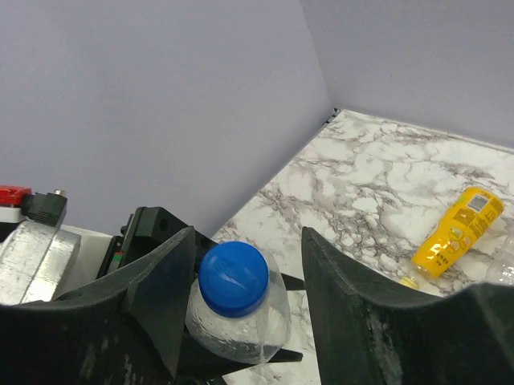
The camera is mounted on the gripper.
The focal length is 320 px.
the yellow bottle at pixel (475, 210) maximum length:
18 centimetres
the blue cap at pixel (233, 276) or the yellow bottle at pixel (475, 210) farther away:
the yellow bottle
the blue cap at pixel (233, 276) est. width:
3 centimetres
